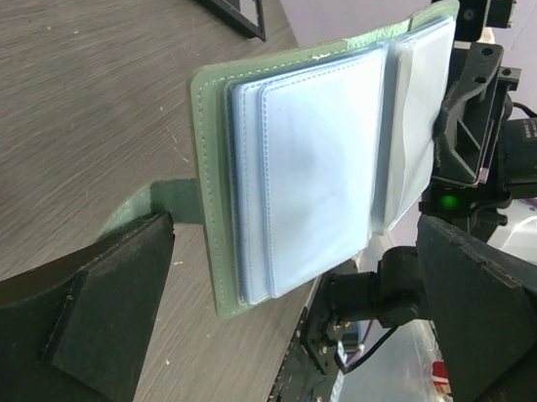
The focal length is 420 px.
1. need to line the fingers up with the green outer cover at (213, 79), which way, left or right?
left
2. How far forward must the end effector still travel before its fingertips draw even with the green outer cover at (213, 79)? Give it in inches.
0.4
